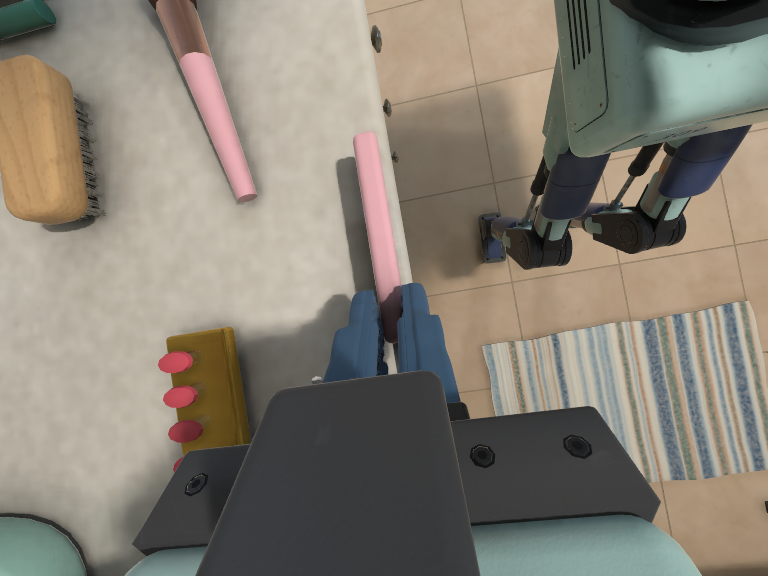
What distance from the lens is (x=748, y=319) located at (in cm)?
94.5

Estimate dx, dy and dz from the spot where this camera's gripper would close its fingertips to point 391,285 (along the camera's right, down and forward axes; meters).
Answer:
(0.000, -0.013, -0.001)

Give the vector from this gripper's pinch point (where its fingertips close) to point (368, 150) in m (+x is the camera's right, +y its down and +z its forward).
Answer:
(-0.012, -0.081, 0.001)

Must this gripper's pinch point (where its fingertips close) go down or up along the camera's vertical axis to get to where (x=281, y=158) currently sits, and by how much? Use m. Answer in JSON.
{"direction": "up", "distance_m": 0.093}

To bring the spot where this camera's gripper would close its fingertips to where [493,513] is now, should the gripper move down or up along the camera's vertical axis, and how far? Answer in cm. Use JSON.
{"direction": "down", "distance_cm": 2.7}

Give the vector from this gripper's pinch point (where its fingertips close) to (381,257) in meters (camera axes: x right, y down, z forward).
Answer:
(-0.005, -0.027, 0.000)

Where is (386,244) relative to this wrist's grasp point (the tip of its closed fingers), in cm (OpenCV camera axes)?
(-0.3, -3.3, -0.1)

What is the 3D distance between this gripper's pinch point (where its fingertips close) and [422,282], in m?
0.911

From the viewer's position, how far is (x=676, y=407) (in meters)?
0.967

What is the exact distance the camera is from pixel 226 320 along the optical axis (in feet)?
0.656

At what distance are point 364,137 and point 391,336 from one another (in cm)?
10.1

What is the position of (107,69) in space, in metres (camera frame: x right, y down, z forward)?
(-0.186, -0.147, 0.211)

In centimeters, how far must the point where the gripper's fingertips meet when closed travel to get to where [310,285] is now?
6.3

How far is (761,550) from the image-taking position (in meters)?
0.943

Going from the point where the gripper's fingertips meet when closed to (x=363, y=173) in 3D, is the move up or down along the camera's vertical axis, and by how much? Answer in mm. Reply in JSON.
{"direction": "up", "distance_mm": 69}

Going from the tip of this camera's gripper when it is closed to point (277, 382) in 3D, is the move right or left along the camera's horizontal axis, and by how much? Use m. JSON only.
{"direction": "left", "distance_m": 0.071}

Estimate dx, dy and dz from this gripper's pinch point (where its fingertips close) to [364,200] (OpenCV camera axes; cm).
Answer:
(-1.4, -5.6, 0.2)

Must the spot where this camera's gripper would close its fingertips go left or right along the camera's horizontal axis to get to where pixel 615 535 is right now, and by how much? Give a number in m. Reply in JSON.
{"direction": "right", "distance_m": 0.031}
